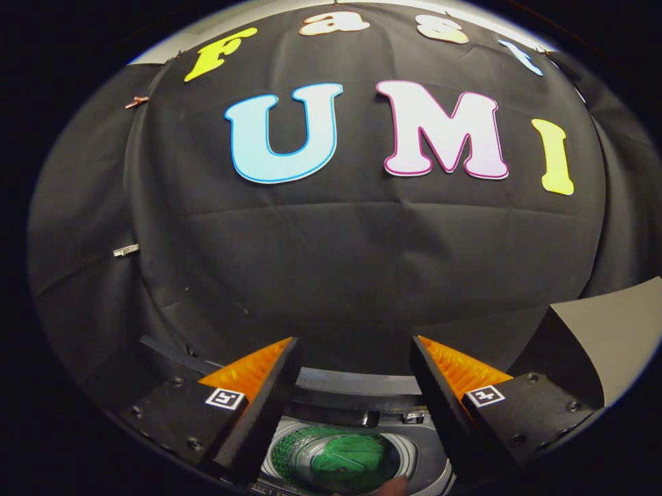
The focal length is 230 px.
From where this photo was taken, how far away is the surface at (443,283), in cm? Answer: Approximately 55 centimetres.
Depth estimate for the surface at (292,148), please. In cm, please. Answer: It's 50 centimetres away.
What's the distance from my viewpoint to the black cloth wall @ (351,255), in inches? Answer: 22 inches from the camera.
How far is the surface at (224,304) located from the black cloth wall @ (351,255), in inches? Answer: About 18 inches.
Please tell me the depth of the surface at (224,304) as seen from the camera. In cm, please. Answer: It's 66 centimetres away.
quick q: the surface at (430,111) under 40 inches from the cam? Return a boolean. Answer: True
